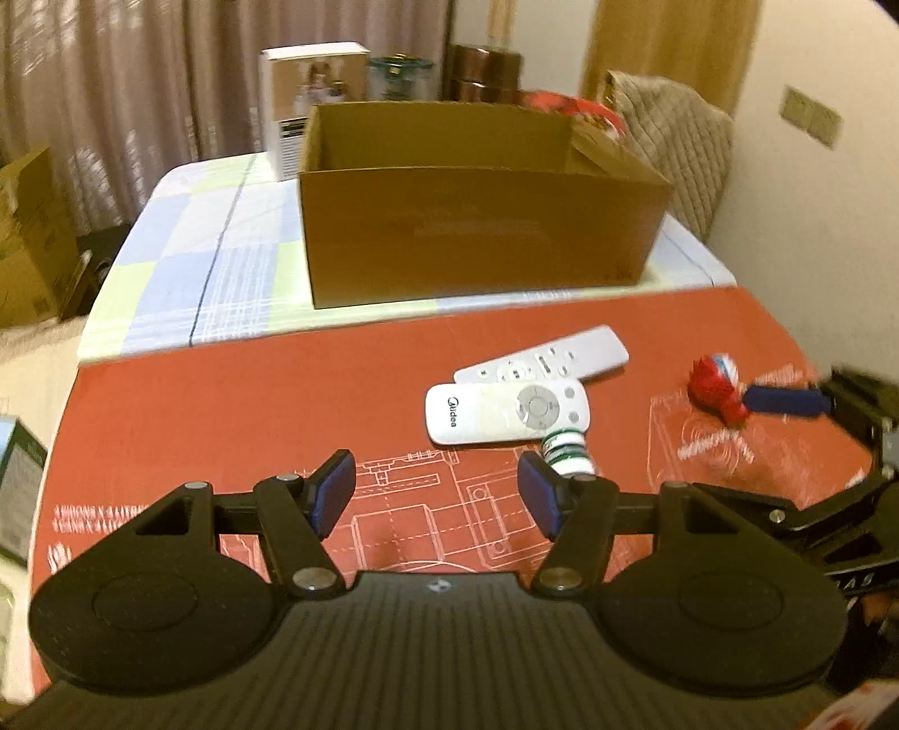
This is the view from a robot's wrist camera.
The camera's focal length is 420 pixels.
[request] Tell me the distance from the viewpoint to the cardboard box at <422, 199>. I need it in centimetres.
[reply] 29.7 centimetres.
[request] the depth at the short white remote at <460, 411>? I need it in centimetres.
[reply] 27.4 centimetres.
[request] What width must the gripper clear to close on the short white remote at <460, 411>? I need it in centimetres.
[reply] 4.1 centimetres.
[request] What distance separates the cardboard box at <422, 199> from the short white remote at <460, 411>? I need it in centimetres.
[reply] 15.7 centimetres.
